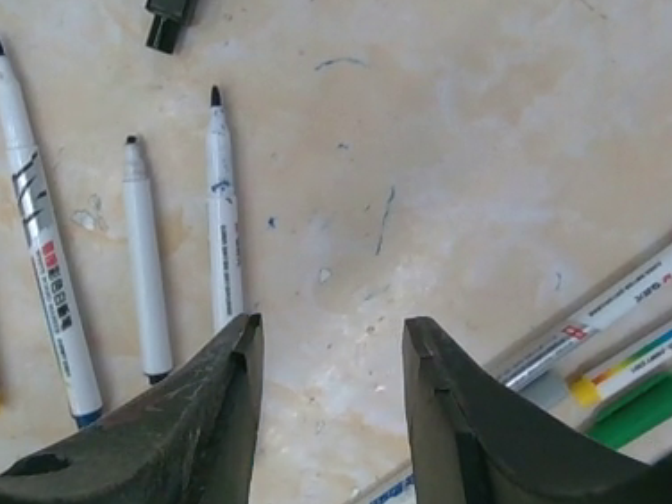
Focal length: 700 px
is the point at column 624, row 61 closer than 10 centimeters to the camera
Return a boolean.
false
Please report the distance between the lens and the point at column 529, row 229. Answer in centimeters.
24.6
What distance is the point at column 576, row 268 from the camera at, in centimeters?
24.9
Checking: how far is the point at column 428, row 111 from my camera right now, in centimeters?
23.7
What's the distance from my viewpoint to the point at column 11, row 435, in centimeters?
25.5
